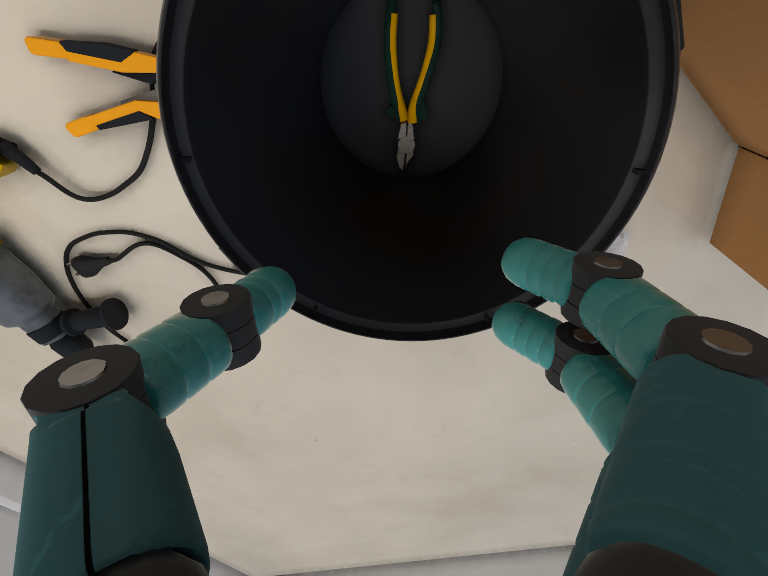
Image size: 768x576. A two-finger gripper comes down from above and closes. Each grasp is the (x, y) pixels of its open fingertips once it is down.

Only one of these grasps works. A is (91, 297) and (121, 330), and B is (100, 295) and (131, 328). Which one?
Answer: B

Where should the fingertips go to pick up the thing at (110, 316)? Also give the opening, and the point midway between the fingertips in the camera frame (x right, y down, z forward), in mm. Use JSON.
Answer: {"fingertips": [[96, 303], [135, 319]], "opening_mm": 63, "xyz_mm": [-456, 40, 634]}

